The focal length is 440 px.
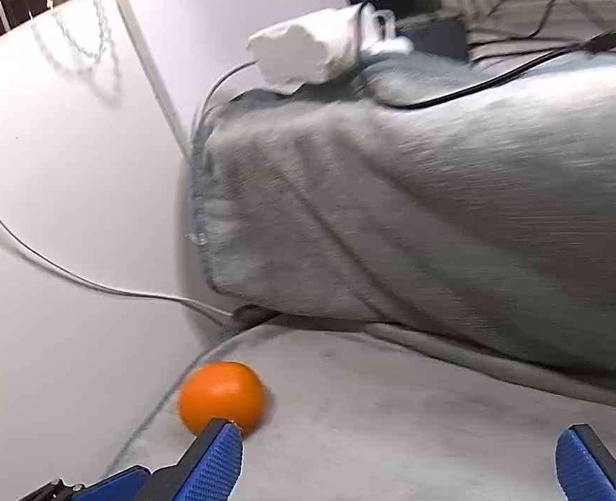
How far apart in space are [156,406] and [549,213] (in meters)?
0.405

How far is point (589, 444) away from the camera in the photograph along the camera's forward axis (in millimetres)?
80

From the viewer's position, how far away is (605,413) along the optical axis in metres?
0.215

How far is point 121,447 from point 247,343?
177mm

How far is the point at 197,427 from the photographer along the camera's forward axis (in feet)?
1.058

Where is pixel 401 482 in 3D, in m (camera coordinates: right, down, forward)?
(0.056, 0.148, 0.246)

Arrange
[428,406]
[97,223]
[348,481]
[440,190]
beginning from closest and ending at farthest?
[440,190], [348,481], [428,406], [97,223]

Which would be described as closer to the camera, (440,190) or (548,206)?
(548,206)

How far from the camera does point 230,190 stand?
39.9 cm

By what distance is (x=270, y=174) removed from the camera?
35.1 cm

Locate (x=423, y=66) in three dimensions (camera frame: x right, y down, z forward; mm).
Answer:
(64, -113, 240)

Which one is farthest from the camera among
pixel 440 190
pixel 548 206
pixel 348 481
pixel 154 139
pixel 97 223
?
pixel 154 139

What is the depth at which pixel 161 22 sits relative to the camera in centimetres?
38.2

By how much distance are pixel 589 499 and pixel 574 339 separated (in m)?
0.170

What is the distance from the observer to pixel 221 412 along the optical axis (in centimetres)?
31.9

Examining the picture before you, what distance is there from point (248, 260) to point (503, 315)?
0.233 metres

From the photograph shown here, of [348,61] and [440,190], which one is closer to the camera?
[440,190]

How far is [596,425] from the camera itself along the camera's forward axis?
21.2cm

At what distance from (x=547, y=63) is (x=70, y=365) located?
443mm

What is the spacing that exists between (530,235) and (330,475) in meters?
0.207

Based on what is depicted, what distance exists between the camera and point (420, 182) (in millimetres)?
231

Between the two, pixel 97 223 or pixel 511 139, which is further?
pixel 97 223

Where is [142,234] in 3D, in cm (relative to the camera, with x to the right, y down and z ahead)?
(-16.6, -1.9, 41.1)
